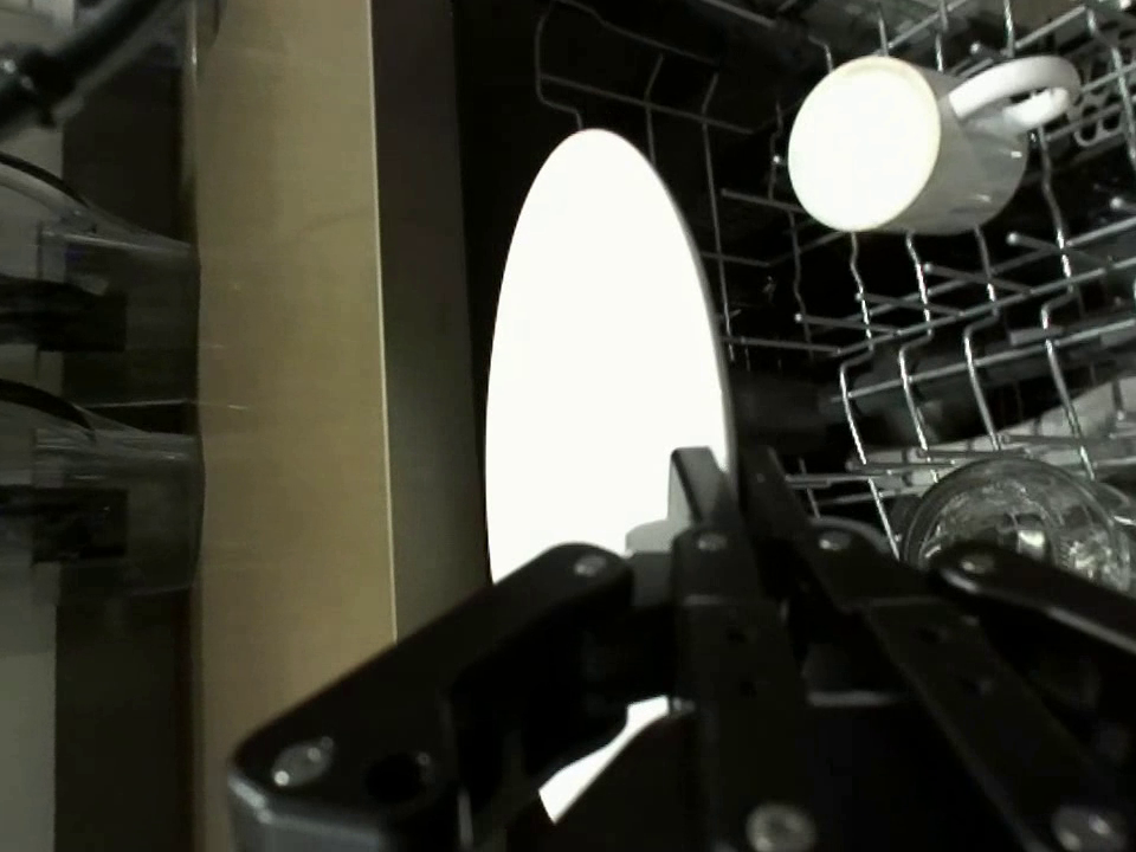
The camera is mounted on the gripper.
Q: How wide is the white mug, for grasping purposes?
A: ~3.2in
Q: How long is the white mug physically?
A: ~4.6in
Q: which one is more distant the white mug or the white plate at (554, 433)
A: The white mug
